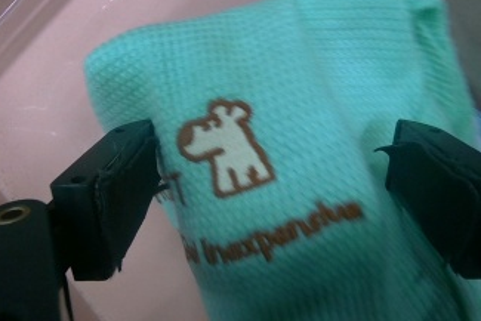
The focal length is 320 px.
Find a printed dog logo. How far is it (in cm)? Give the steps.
Location: (216, 136)
Endpoints: (208, 111), (238, 193)
Span in pixels = sqrt((238 - 208)^2 + (193 - 111)^2) = 87 px
True span ≈ 2.3 cm
Depth = focal length * true span / span in pixels = 320 * 2.3 / 87 = 8.5 cm
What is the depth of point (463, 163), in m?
0.071
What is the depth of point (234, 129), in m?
0.085
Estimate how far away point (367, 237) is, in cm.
7.9
